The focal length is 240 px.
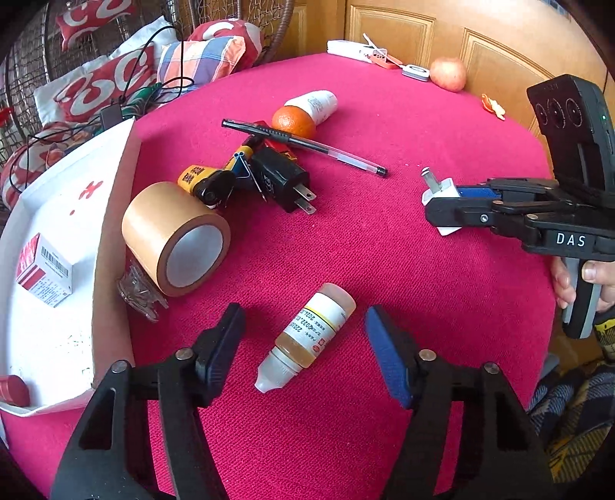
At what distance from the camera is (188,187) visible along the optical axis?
0.144 meters

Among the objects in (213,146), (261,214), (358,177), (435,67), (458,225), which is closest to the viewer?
(458,225)

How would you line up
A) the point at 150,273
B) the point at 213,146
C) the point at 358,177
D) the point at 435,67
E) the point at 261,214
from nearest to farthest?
the point at 150,273
the point at 261,214
the point at 358,177
the point at 213,146
the point at 435,67

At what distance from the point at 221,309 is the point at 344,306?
6.7 cm

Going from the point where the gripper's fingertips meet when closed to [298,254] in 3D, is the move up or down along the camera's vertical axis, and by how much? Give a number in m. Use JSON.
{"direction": "up", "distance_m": 0.033}

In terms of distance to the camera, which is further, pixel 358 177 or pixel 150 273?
pixel 358 177

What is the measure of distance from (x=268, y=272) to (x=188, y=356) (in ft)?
0.240

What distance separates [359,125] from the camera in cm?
22.8

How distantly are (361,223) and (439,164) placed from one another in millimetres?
122

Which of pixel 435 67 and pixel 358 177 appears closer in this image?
pixel 358 177

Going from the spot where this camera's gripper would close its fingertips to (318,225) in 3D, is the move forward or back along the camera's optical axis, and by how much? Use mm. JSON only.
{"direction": "forward", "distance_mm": 24}

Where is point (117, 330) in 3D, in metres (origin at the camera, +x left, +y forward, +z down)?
(0.103, 0.095, 0.043)

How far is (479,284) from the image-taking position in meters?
0.128

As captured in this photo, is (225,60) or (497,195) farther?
(225,60)

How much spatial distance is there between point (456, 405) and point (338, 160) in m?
0.200

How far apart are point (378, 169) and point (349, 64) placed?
417 mm

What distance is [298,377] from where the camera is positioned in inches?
4.12

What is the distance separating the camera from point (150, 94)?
16.76 inches

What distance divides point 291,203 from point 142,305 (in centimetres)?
11.2

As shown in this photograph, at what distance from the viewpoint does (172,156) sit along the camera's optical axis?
0.207m

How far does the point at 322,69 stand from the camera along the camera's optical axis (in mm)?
359

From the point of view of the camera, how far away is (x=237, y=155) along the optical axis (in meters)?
0.145

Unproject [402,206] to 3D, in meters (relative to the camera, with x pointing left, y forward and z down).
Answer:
(-0.073, 0.163, -0.033)

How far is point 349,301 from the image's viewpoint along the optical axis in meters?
0.112

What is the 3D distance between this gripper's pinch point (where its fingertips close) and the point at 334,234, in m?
0.053

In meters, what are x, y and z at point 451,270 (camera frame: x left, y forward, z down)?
(-0.097, 0.134, 0.012)

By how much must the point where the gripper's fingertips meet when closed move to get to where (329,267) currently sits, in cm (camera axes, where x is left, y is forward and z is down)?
(-1.5, 0.7, -2.6)
